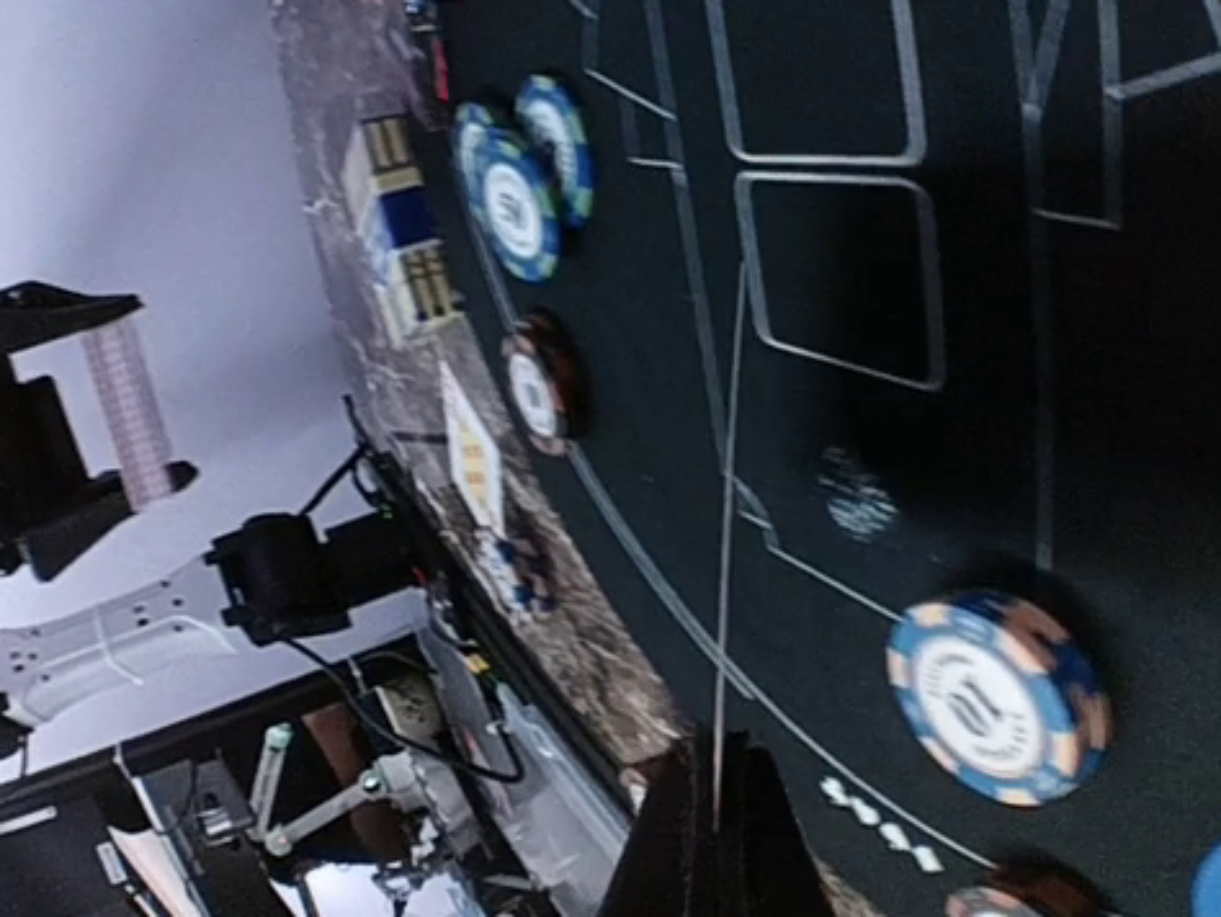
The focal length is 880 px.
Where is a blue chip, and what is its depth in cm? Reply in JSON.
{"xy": [516, 191], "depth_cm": 22.5}
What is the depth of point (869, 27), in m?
0.123
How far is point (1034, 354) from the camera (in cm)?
11.5
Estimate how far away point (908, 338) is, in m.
0.136
